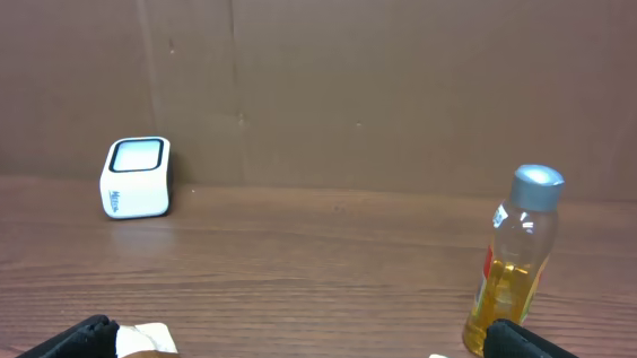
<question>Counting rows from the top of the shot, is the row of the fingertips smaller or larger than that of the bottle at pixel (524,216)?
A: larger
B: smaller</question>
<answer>A</answer>
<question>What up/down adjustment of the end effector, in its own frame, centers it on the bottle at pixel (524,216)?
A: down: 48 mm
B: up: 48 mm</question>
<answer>A</answer>
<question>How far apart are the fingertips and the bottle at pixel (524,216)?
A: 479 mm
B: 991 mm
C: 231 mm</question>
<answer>C</answer>
